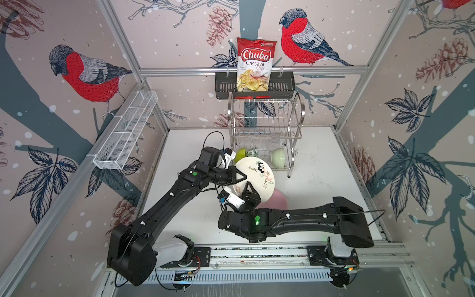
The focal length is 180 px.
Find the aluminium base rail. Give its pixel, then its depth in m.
(369, 254), 0.759 m
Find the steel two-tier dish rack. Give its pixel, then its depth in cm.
(269, 129), 105.5 cm
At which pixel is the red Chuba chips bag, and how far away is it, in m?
(256, 58), 0.844 m
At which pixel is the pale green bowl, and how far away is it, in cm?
(278, 157), 90.5 cm
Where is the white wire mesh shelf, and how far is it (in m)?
(117, 142), 0.748 m
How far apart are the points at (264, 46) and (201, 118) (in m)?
0.62
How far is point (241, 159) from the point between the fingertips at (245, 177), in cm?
7.8
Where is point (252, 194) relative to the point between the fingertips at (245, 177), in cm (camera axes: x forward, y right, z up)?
-9.5, 2.3, -4.5
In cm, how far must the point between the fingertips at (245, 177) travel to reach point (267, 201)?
12.9
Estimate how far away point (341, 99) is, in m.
1.11
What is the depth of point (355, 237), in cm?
40.4
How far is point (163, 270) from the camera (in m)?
0.72
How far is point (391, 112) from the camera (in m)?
0.81
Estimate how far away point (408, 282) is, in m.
0.69
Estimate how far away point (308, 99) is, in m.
1.13
